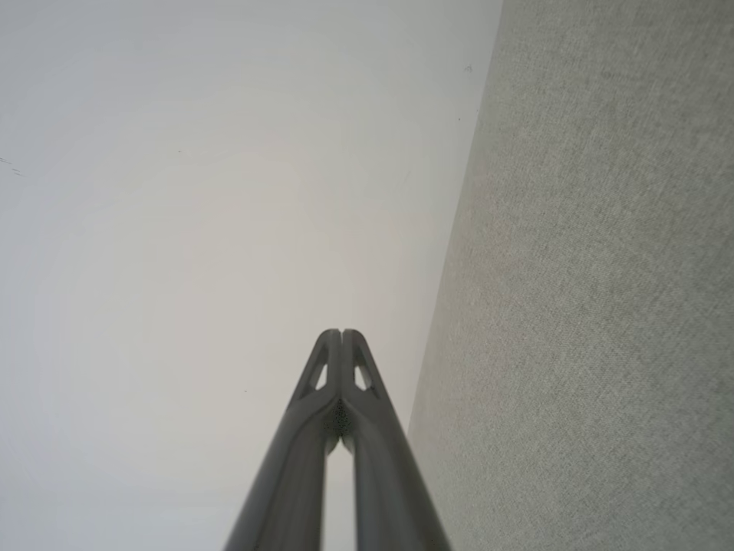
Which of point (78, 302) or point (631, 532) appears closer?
point (631, 532)

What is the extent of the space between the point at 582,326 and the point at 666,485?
0.073m

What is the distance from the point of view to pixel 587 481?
19.4cm

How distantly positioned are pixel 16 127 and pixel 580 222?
61.2cm

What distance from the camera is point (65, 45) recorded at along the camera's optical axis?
1.332 feet

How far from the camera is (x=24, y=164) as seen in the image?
443 millimetres

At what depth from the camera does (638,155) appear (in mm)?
162

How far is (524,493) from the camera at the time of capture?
9.84 inches

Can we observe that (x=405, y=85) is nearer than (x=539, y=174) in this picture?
No

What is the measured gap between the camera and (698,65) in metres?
0.135

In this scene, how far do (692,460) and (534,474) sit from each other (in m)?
0.113

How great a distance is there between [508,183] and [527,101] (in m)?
0.053

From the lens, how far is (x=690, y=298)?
0.465 feet

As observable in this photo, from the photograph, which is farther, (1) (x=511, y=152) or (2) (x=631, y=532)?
(1) (x=511, y=152)

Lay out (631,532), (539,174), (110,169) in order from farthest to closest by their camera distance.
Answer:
(110,169) → (539,174) → (631,532)

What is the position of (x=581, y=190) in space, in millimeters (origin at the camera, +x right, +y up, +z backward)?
(107, 42, -196)

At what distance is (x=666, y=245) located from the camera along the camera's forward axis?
0.495 feet

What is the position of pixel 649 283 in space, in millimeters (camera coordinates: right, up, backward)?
(114, -3, -159)

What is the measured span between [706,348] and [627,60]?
4.82 inches

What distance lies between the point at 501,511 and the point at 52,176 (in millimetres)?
620

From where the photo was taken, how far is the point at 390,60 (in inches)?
18.76

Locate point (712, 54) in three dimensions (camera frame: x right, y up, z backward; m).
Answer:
(0.117, 0.075, -0.130)

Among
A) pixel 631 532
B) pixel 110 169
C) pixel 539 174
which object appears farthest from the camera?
pixel 110 169
